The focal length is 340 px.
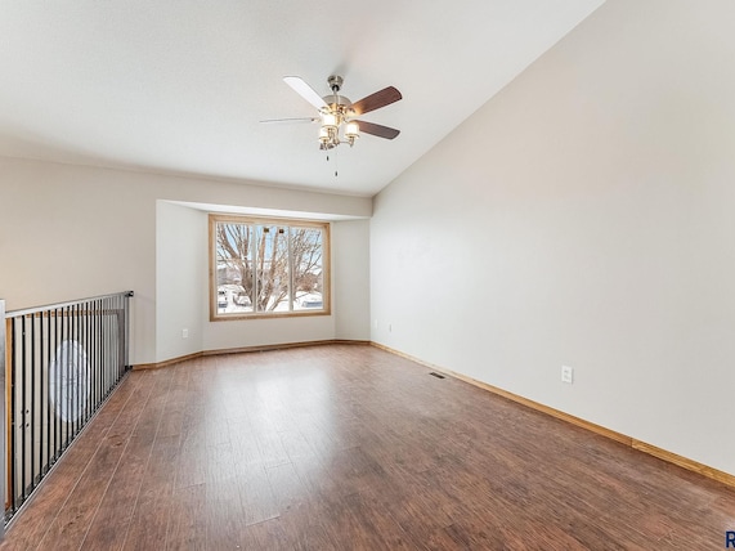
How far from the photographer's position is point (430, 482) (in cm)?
192

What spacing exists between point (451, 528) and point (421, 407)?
4.91 feet

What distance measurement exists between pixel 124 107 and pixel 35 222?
6.53 feet

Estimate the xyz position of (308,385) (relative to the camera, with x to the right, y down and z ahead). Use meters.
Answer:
(-0.65, 1.20, 3.68)

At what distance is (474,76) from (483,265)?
1823 mm

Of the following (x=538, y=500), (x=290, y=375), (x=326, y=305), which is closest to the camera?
(x=538, y=500)

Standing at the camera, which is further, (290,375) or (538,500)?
(290,375)

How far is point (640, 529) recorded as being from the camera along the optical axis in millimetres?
1553

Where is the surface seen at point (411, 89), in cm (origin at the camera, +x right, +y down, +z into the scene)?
(42, -178, 321)

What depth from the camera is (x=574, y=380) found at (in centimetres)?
271

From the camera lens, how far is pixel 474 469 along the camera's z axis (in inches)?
81.0

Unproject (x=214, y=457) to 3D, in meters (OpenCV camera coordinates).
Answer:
(-1.00, 1.19, 2.21)

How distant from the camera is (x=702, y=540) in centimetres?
150

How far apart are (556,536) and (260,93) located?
12.2ft

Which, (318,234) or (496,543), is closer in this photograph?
(496,543)

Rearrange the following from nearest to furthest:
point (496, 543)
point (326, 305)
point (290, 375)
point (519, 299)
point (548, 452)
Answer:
1. point (496, 543)
2. point (548, 452)
3. point (519, 299)
4. point (290, 375)
5. point (326, 305)

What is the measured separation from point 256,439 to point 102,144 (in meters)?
3.51

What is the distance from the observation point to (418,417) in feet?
9.29

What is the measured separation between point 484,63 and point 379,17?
1.11m

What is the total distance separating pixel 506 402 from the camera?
3.18 metres

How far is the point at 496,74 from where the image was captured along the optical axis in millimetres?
3130

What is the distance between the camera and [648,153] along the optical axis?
225 cm

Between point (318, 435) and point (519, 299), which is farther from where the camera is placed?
point (519, 299)
